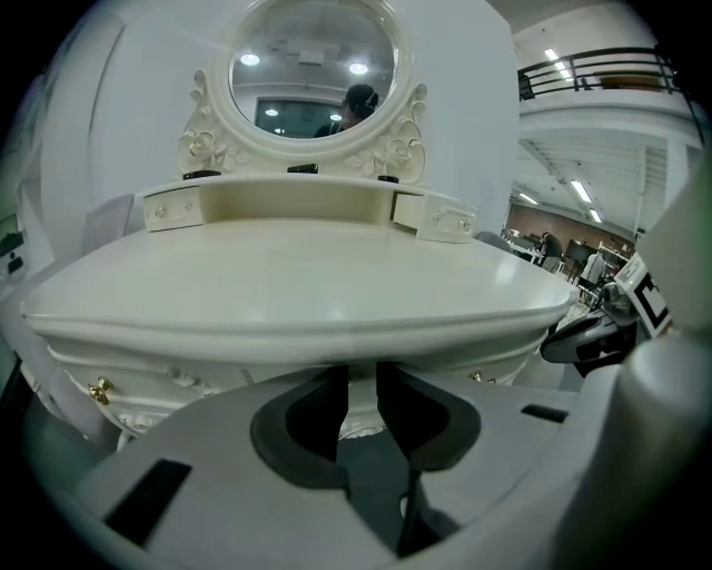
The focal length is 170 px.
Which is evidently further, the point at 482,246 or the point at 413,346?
the point at 482,246

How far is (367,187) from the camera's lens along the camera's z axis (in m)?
0.30

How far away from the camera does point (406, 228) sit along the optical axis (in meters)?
0.34

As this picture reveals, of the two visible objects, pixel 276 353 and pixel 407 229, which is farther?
pixel 407 229

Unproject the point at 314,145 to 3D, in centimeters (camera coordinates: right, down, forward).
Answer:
(-10.2, -32.1, 32.3)

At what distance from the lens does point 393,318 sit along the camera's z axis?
7.9cm

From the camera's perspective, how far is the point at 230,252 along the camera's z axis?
0.14 meters

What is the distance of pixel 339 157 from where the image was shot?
13.85 inches

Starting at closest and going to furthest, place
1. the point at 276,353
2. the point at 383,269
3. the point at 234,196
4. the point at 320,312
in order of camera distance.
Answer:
the point at 276,353 → the point at 320,312 → the point at 383,269 → the point at 234,196

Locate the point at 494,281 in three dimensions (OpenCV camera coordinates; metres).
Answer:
(0.137, -0.001, 0.141)

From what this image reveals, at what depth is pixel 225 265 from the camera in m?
0.12

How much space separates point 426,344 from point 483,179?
0.71 metres

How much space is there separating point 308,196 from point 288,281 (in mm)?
287

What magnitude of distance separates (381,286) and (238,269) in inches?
4.38

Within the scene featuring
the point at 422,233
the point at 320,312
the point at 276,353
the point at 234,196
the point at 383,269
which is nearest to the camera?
the point at 276,353

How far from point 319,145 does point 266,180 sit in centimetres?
17.0

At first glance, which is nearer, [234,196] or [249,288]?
[249,288]

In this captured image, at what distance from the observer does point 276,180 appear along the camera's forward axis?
26.5 cm

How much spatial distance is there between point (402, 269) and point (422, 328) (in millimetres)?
68

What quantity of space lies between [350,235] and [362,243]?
0.04 m

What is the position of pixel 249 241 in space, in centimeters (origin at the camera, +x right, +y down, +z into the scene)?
(-12.2, -4.6, 16.8)

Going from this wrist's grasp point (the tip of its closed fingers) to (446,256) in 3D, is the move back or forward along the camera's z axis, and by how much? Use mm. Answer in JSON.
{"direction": "forward", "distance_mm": 75}

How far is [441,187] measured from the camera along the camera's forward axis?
1.508 feet

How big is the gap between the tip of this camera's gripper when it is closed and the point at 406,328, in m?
0.05

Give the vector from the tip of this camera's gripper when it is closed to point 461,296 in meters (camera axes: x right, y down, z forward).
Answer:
(0.070, -0.042, 0.004)

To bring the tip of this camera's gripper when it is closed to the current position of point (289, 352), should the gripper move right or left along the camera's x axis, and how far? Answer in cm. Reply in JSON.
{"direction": "left", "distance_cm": 3.7}

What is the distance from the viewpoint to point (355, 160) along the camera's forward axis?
1.199ft
